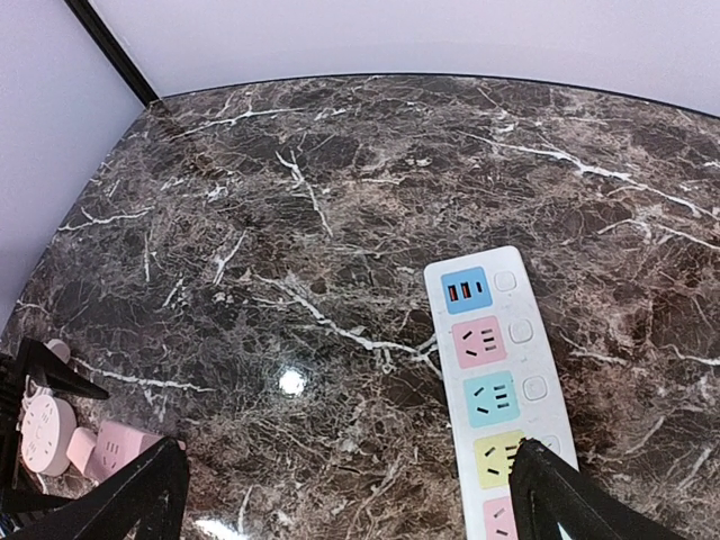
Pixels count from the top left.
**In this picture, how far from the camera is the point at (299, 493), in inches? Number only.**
10.4

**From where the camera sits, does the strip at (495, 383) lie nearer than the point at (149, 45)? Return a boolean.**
true

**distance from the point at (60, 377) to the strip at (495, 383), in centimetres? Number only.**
32.9

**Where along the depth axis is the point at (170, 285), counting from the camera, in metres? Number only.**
0.415

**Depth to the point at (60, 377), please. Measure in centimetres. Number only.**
24.0

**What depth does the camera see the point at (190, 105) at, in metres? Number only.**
0.641

